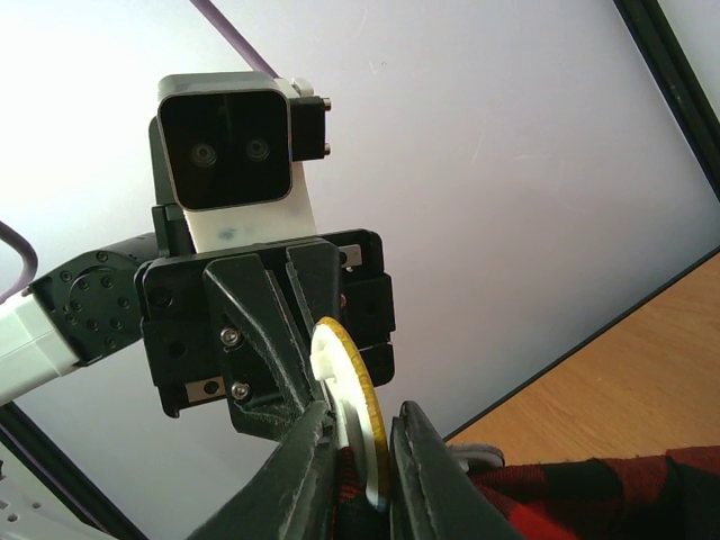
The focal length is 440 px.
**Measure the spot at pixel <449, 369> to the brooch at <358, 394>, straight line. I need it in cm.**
60.4 centimetres

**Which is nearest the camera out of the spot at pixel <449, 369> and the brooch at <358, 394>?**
the brooch at <358, 394>

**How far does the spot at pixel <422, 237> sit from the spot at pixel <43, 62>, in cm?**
53.4 centimetres

